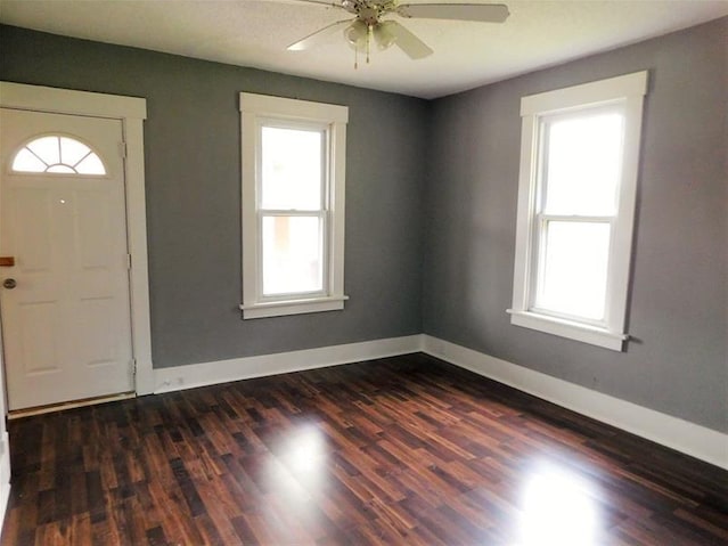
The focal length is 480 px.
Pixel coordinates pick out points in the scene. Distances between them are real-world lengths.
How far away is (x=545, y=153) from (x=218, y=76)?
258cm

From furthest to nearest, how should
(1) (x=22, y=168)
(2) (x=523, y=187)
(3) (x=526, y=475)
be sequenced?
(2) (x=523, y=187), (1) (x=22, y=168), (3) (x=526, y=475)

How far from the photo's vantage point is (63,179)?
319 cm

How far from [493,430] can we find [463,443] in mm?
314

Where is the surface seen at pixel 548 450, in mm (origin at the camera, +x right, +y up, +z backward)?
(1115, -1074, -2893)

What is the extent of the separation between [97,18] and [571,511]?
12.2 ft

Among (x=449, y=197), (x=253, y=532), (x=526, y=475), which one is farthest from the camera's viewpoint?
(x=449, y=197)

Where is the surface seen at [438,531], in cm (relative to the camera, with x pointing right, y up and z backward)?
(33, -116, -214)

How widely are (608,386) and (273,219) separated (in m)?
2.86

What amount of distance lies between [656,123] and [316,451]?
2887 millimetres

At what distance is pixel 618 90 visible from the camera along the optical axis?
3.12 metres

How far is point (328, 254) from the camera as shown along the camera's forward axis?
4363 millimetres

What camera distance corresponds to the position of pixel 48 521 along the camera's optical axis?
7.06 feet

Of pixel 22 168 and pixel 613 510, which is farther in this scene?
pixel 22 168

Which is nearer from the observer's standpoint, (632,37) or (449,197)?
(632,37)

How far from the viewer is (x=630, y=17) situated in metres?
2.65

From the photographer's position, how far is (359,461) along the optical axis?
8.99 ft

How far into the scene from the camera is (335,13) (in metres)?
2.64

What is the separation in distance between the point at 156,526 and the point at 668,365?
3.00m

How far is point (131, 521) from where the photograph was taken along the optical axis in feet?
7.11

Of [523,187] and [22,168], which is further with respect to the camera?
[523,187]

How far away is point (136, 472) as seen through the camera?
257 cm

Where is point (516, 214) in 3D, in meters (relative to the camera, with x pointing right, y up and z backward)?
(1.24, 0.47, -3.90)
